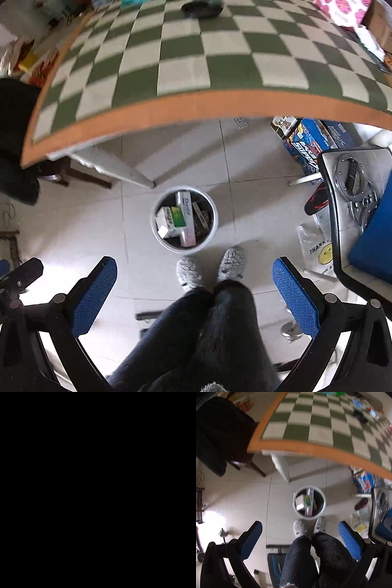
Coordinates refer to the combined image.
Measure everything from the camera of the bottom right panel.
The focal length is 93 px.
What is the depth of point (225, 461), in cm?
54.8
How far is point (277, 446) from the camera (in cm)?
22.1
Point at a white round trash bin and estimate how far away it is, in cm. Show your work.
Pixel: (323, 497)
Edge pixels: (309, 485), (309, 520)
Span in the image = 520 - 485 = 35 px
True span ≈ 25.9 cm
Depth = focal length × true span / span in the image = 93 × 25.9 / 35 = 68.8 cm
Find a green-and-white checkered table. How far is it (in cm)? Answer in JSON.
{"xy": [299, 447], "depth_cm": 22.4}
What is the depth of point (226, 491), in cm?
91.5
